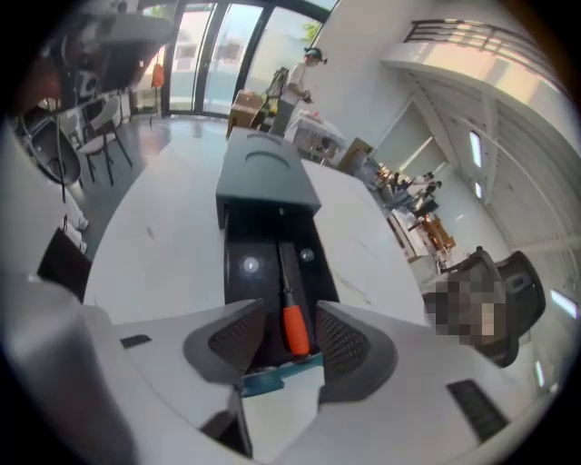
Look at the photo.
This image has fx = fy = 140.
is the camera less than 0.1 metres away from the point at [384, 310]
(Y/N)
N
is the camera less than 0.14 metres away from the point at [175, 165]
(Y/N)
N
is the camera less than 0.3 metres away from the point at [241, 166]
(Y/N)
Y
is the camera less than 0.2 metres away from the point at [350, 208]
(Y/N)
N
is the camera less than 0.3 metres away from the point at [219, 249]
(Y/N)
Y
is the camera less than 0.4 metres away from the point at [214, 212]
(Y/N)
Y
